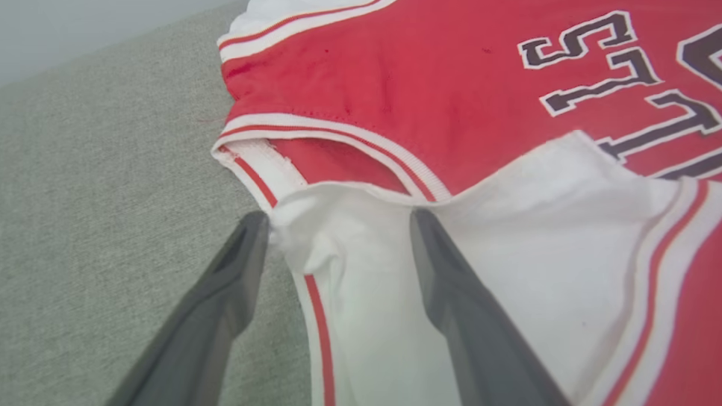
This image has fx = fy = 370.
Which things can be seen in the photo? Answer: Red and white jersey, grey surface, gripper fingers
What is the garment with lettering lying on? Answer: A grey textured surface
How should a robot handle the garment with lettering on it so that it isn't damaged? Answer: Grip the fabric gently by an edge and lift slowly so it doesn't stretch or tear.
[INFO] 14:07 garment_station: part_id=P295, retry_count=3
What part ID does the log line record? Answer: The log line records part ID P295.
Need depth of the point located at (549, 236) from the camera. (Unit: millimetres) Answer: Approximately 131 millimetres.
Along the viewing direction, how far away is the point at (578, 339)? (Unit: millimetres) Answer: Approximately 119 millimetres.
